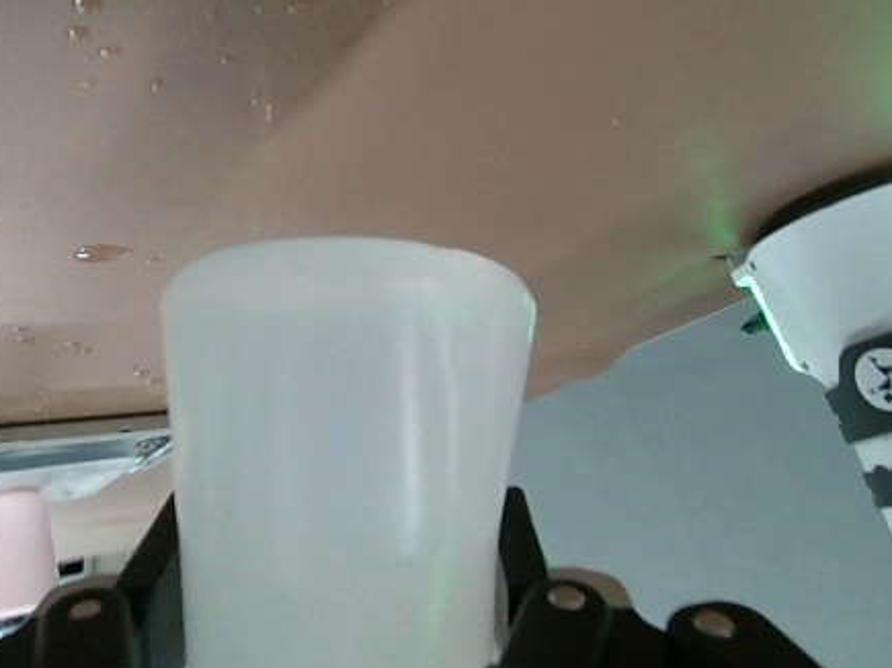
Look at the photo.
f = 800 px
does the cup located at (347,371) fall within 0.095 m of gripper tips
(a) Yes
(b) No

(a)

